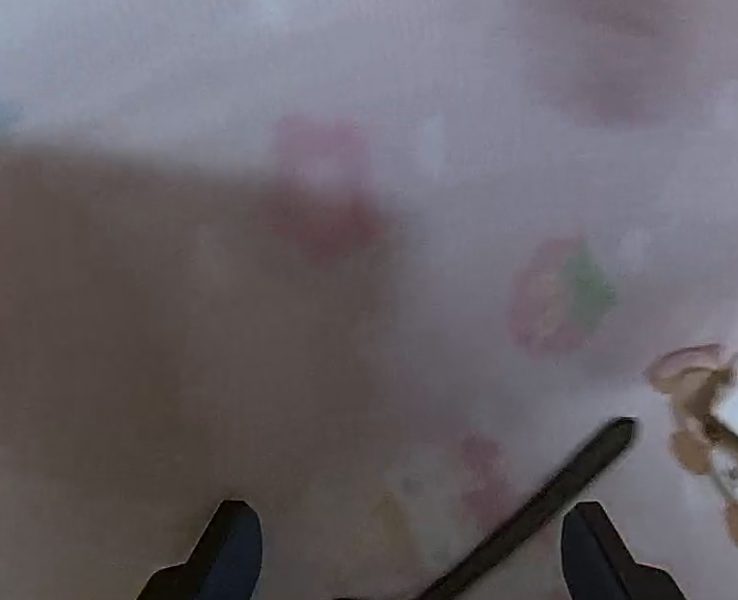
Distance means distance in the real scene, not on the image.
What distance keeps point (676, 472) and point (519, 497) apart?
0.152ft

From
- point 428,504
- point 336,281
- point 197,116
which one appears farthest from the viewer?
point 428,504

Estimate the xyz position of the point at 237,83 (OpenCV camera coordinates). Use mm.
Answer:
(-19, -30, 78)

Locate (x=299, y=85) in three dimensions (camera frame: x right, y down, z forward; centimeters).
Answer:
(-1.0, -3.2, 8.3)

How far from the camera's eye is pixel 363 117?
3.58 inches

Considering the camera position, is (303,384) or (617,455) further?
(617,455)

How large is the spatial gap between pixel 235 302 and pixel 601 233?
0.08 meters

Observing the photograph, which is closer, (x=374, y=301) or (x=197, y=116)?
(x=197, y=116)

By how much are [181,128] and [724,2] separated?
0.305ft

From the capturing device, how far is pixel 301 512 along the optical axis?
0.422 ft

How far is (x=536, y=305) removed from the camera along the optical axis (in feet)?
0.42

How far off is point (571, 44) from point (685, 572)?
0.13 m

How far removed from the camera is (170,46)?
0.07m

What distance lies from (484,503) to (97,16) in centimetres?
12.8

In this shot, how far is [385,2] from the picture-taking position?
8.1 cm

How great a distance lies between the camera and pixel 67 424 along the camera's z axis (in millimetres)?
93

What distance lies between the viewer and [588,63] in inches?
3.69

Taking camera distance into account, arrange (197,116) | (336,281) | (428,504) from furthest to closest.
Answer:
(428,504) > (336,281) > (197,116)

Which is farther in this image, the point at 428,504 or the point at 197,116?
the point at 428,504

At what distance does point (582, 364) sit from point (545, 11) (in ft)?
0.29

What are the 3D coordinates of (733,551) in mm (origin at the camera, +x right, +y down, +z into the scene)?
(97, 65, 125)

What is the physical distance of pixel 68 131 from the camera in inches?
2.67

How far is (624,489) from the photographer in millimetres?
138
